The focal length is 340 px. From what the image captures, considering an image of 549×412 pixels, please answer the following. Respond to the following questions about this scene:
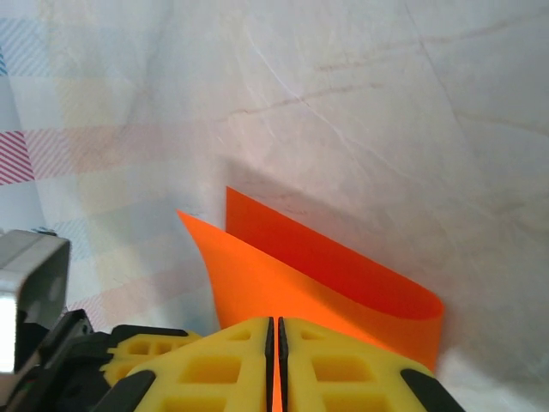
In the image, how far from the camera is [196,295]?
19.3cm

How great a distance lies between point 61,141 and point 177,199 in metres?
0.246

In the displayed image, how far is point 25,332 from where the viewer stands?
13.1 centimetres

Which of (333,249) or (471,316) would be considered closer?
(471,316)

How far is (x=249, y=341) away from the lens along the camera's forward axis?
2.94 inches

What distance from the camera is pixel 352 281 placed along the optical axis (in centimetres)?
10.5

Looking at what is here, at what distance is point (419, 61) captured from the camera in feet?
0.249

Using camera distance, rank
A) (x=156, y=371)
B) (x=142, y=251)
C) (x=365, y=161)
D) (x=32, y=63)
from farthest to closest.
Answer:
(x=32, y=63), (x=142, y=251), (x=365, y=161), (x=156, y=371)

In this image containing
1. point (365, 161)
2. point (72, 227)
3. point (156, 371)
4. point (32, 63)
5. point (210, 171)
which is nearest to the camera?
point (156, 371)

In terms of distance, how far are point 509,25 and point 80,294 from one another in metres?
0.552

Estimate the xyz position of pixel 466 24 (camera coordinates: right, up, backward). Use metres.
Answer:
(0.040, 0.037, -0.068)

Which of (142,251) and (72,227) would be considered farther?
(72,227)

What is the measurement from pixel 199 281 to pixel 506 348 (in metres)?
0.144

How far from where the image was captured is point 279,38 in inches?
4.09

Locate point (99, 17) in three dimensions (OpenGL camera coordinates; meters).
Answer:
(-0.102, 0.113, -0.199)

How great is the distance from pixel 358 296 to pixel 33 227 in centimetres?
65.3

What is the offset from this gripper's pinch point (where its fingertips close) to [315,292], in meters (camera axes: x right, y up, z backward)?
(0.014, 0.005, -0.025)

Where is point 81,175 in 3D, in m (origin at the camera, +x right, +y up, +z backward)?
(-0.180, 0.030, -0.320)

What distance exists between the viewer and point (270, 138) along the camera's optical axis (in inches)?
4.62

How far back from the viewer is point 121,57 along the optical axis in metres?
0.191

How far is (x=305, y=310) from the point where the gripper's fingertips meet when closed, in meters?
0.034

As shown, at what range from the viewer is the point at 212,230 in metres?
0.161

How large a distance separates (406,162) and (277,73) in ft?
0.167

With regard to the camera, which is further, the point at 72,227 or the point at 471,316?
the point at 72,227

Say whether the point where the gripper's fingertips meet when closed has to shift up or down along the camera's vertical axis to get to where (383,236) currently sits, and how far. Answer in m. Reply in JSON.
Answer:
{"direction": "up", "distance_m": 0.027}

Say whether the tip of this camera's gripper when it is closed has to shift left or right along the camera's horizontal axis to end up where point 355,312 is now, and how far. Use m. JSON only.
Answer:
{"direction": "right", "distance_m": 0.025}

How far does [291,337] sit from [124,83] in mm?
182
